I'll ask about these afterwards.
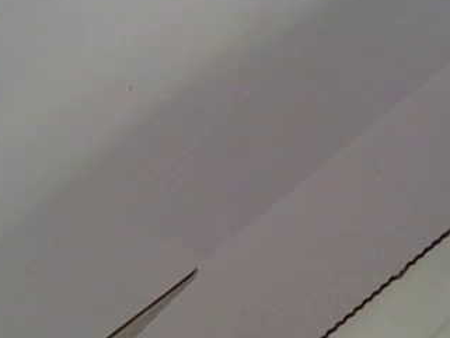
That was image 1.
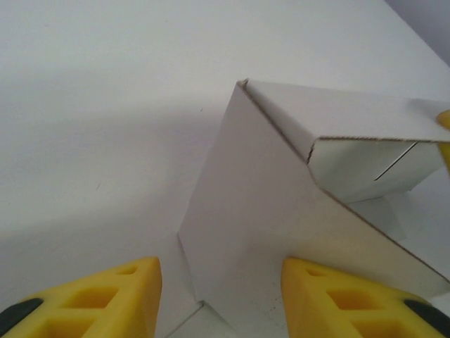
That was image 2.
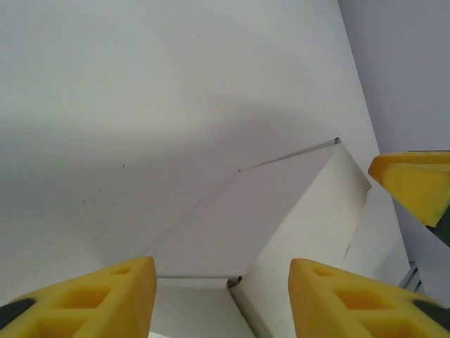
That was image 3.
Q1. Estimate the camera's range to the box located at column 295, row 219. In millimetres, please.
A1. 127 mm

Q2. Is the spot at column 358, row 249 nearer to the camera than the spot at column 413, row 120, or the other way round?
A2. the spot at column 358, row 249

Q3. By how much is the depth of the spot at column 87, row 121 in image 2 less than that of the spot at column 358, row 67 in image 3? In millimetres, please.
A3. 538 mm

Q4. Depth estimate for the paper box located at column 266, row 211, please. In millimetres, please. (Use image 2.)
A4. 86 mm

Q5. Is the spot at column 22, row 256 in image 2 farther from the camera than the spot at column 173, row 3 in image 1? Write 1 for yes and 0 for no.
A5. 0

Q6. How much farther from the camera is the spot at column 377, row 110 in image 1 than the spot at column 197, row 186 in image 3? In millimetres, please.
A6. 43 mm

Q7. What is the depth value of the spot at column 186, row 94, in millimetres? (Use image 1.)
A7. 263 mm

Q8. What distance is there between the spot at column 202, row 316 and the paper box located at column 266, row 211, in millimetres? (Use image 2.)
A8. 87 mm

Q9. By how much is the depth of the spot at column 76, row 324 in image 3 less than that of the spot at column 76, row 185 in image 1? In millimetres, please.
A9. 190 mm

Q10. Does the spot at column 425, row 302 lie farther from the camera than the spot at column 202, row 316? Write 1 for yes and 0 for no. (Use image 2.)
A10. 0

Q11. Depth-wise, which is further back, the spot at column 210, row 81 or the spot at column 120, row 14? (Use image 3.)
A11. the spot at column 210, row 81

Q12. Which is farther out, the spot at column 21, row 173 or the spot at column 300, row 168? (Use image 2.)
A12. the spot at column 21, row 173

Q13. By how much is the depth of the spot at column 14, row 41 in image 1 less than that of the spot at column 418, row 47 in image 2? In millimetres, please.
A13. 257 mm

